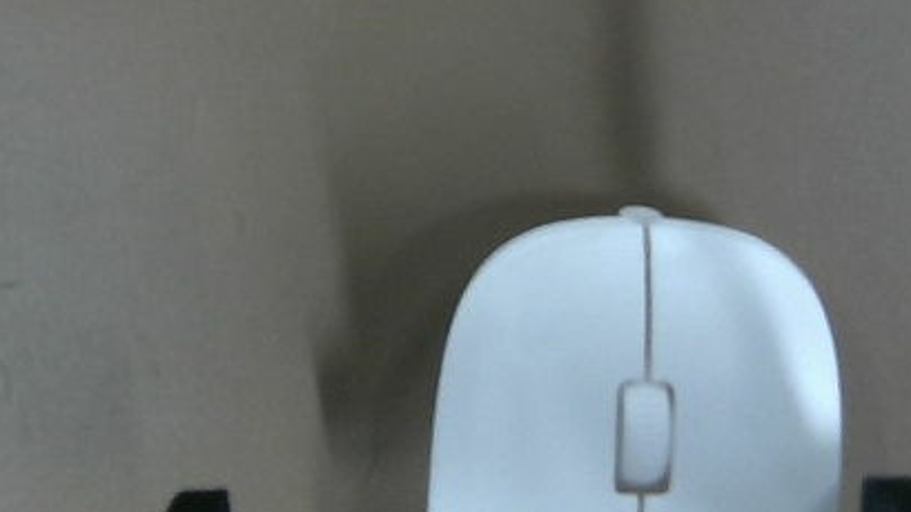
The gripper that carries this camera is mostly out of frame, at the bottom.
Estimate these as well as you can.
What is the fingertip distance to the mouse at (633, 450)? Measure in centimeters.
approx. 1.8 centimeters
